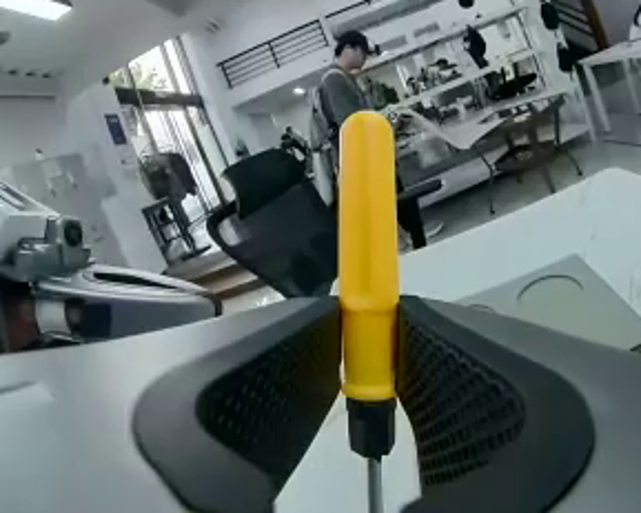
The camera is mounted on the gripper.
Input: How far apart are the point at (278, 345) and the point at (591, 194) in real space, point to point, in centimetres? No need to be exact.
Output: About 73 centimetres.
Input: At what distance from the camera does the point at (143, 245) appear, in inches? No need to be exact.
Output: About 164 inches.
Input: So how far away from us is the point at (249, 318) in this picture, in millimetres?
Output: About 96 millimetres.
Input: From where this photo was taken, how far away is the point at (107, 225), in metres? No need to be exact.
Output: About 3.70 metres.
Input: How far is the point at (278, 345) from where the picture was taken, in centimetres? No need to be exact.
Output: About 9 centimetres.
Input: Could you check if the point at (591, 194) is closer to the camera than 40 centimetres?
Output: No.
